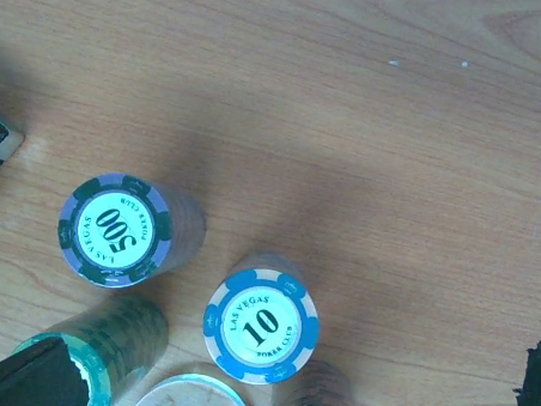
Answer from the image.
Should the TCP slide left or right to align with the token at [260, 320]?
left

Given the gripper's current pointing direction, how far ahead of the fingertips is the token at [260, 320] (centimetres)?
5.6 cm

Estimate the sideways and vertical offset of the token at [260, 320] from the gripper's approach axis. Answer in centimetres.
left 1.4 cm, down 3.7 cm

